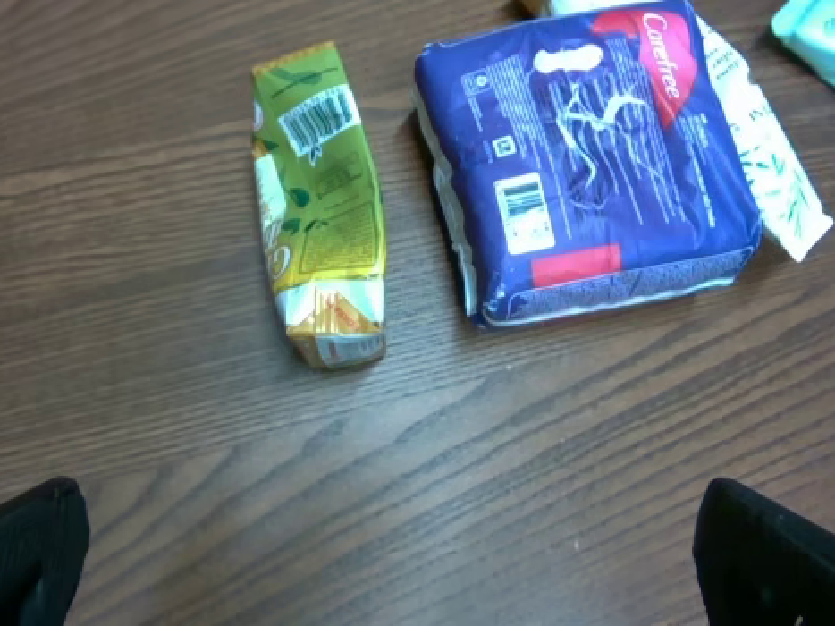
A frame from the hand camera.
Which would hide a larger part of the camera image when carried close to the lens, the yellow-green packet @ (x=317, y=179) or the barcode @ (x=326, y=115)? -> The yellow-green packet
Suppose something hits the crinkled pale packet @ (x=794, y=217) on the side opposite the yellow-green packet @ (x=317, y=179). Does the crinkled pale packet @ (x=794, y=217) move right or left in the image? -> Left
If the wrist rolled 180 degrees so the camera is upside down, would the crinkled pale packet @ (x=794, y=217) show up to the left or right of the barcode? -> Left
Picture a shutter sliding down over the image from the top. Which gets covered first: the crinkled pale packet @ (x=794, y=217) or the barcode? -> The barcode
If your backpack had only a little room left, which would be harder to squeeze in: the yellow-green packet @ (x=317, y=179) or the barcode? -> The yellow-green packet
